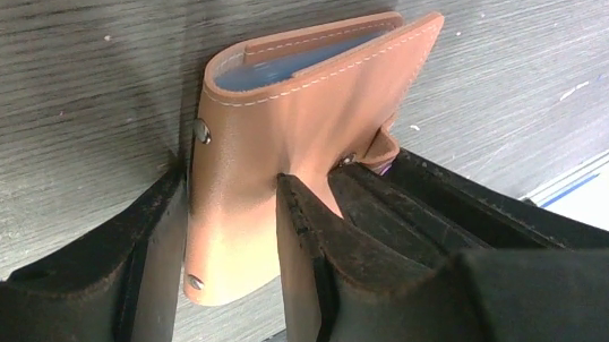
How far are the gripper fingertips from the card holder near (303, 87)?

approximately 1.7 in

